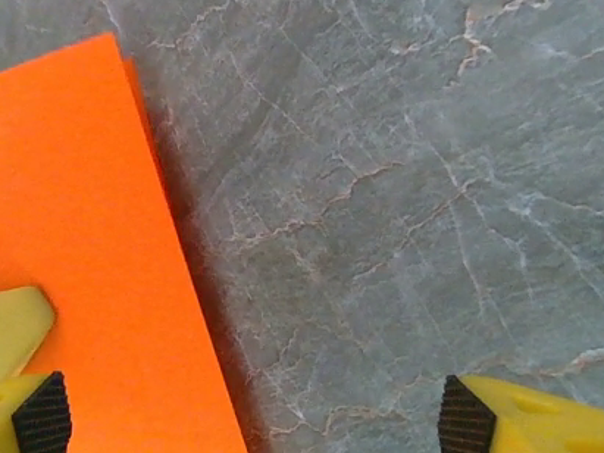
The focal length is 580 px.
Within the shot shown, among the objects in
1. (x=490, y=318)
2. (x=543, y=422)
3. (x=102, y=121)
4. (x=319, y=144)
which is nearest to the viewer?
(x=543, y=422)

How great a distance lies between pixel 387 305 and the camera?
0.490 feet

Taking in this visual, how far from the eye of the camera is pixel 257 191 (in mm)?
173

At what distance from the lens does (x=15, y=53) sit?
0.875 ft

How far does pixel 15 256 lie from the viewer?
19.4 centimetres

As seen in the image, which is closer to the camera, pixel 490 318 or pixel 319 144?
pixel 490 318

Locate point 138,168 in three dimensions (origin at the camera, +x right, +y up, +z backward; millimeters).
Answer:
(-54, 19, -185)

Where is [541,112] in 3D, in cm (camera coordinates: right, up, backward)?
(4.7, 2.2, -11.5)

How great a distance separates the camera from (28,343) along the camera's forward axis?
17.8 cm

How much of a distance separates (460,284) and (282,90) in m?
0.069

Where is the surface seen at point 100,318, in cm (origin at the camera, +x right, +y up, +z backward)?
(-6.8, -3.1, -19.1)

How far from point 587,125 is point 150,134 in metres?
0.136

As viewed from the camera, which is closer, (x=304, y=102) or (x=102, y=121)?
(x=304, y=102)

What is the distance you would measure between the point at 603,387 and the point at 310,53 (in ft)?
0.327

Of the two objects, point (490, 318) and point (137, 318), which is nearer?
point (490, 318)

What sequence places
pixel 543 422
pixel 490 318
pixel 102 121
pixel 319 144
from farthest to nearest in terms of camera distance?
pixel 102 121
pixel 319 144
pixel 490 318
pixel 543 422

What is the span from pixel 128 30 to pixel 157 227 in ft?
0.246

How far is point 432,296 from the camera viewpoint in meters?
0.140

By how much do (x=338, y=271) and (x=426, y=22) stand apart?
67 millimetres

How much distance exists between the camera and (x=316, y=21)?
0.145 m

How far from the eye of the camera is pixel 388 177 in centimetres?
14.1

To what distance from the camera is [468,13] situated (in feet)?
0.394
